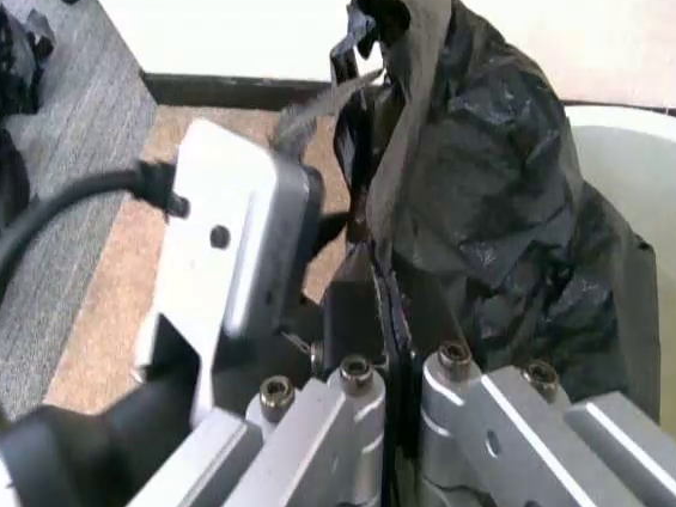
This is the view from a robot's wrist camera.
### Camera distance of pixel (25, 153)?
76.8 centimeters from the camera.

### Please identify which of pixel (603, 133) and pixel (75, 251) is nearest the camera.
Pixel (603, 133) sits closer.

### How much further from the lens than pixel (340, 319) is pixel (247, 8)?
That's about 43.6 centimeters.

### If I'm looking through this camera, how far away is pixel (589, 162)?
24.9 centimeters, roughly.

### Work out how far pixel (75, 251) is from pixel (589, 162).
About 73.5 centimeters, straight-line.

### Next, the distance between pixel (247, 8) and pixel (139, 464).
52.7 centimeters

### Report the depth value at pixel (139, 464).
Maybe 10.9 centimeters.

